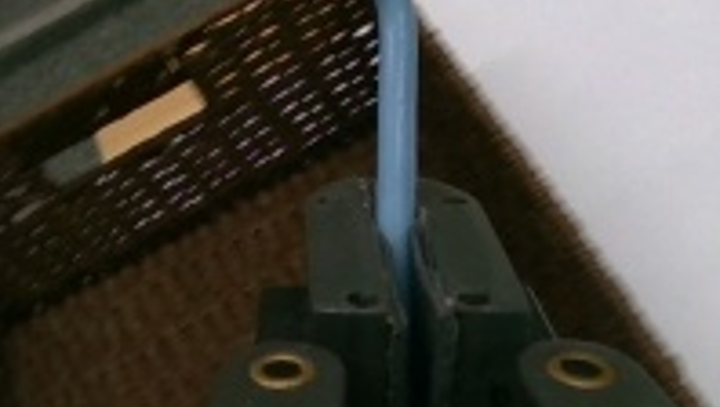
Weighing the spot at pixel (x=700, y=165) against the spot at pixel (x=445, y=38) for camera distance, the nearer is the spot at pixel (x=700, y=165).
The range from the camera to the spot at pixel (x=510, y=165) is 0.260 m.
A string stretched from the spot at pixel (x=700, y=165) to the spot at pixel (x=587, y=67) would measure 0.076 m.
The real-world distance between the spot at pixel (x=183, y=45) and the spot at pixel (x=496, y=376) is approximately 0.280 m.
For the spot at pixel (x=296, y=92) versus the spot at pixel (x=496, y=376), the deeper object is the spot at pixel (x=296, y=92).
